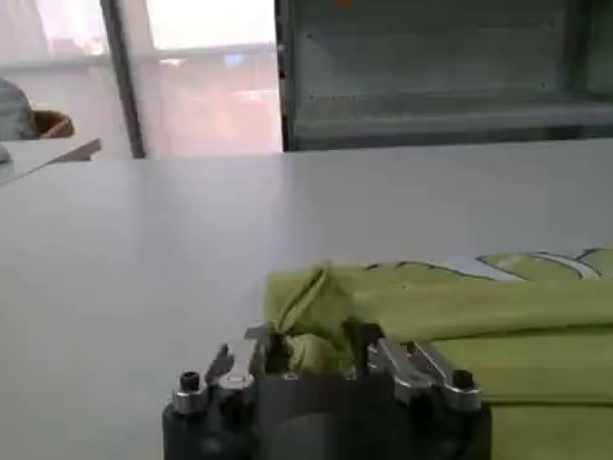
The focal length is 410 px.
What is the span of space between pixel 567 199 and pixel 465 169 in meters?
0.114

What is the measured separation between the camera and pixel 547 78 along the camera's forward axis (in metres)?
1.398

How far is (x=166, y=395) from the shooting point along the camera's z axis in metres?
0.194

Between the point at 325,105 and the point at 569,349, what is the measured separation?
118.7 cm

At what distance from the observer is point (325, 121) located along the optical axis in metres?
1.112

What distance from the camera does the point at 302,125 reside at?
3.665 feet

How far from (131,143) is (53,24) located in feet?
1.720

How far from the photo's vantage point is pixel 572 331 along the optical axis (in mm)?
219

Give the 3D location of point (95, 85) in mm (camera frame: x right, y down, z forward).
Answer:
(-877, -598, 1671)

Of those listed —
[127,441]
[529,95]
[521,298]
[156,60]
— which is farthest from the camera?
[156,60]

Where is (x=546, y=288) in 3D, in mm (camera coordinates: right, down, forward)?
(141, 34, 247)

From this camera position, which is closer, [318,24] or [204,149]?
[318,24]

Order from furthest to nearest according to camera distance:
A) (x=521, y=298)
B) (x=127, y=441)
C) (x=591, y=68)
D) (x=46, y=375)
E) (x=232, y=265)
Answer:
(x=591, y=68) → (x=232, y=265) → (x=521, y=298) → (x=46, y=375) → (x=127, y=441)

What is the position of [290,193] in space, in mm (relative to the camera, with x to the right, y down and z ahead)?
(-18, -39, 438)

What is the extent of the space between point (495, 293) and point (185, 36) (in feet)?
5.368

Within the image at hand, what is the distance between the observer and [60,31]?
5.196ft

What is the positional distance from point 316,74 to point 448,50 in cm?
43.8

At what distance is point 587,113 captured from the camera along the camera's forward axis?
3.654 feet

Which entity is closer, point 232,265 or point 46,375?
point 46,375

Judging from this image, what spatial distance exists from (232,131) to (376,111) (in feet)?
2.421

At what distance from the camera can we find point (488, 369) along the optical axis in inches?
7.75

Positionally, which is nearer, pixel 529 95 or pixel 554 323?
pixel 554 323

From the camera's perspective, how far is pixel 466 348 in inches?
8.35
